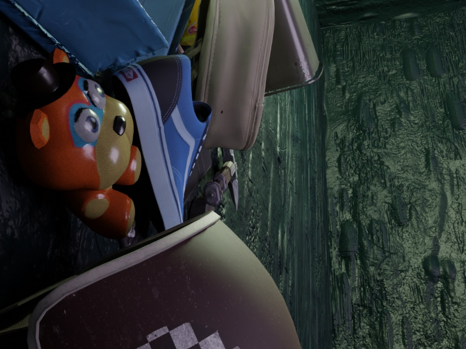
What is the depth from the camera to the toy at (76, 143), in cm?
45.1
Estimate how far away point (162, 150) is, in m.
0.540
